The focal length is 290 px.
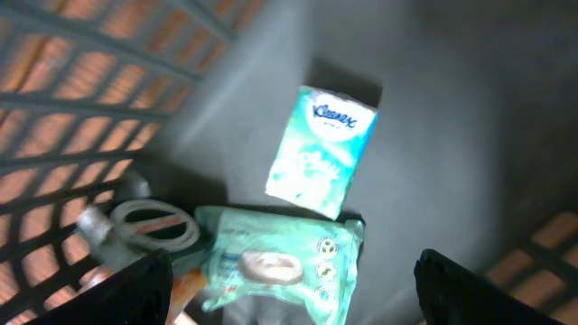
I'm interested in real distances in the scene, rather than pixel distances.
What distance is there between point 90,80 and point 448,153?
216mm

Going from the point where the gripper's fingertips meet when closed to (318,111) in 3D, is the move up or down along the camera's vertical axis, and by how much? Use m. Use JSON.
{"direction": "up", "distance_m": 0.066}

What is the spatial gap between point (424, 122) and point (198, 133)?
16.7cm

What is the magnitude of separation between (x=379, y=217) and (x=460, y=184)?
60 mm

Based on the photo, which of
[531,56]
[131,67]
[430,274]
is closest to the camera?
[430,274]

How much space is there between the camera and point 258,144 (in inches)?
8.75

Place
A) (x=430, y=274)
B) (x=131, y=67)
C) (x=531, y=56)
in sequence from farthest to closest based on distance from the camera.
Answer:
(x=531, y=56) → (x=131, y=67) → (x=430, y=274)

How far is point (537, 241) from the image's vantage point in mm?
192

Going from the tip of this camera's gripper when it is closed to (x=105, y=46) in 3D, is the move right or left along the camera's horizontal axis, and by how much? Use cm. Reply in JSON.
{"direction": "left", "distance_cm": 8.0}

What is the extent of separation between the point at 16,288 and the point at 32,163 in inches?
3.02

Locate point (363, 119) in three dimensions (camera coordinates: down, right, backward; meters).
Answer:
(-0.027, 0.044, -0.179)

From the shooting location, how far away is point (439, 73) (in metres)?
0.197

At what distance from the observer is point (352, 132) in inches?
7.08

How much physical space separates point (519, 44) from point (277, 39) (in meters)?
0.160

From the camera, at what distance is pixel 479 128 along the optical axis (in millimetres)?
198

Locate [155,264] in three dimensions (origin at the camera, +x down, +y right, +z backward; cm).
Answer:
(2.9, -3.9, -8.4)

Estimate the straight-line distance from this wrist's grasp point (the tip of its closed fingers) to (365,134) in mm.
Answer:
109

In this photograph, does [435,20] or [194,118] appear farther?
[194,118]

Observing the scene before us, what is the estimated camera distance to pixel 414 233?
0.214 meters

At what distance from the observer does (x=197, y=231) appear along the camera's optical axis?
0.211 meters

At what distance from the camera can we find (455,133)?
0.201 metres

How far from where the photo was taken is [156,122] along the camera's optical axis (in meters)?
0.205

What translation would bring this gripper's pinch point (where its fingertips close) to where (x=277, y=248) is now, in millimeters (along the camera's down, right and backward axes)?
(26, -9, -110)

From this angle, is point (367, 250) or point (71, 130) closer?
point (71, 130)

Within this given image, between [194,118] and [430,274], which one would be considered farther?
[194,118]

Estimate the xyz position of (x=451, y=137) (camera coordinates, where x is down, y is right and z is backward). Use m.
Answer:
(-0.018, 0.110, -0.201)

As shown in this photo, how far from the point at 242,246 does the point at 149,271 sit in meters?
0.133
